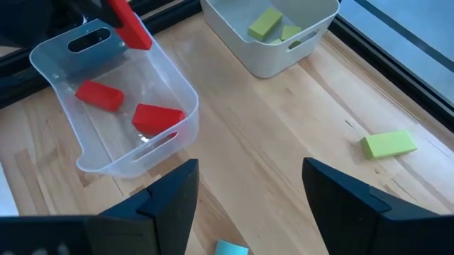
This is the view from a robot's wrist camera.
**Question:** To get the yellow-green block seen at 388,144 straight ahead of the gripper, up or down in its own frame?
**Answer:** It's down in the gripper's frame.

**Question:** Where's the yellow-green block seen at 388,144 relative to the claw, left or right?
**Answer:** Hmm, right.

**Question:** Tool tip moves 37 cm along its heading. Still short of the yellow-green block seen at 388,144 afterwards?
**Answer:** nope

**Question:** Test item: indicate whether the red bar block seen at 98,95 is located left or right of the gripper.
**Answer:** Looks like left.

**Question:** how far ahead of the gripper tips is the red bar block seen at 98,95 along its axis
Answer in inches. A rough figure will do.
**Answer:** Approximately 9 in.

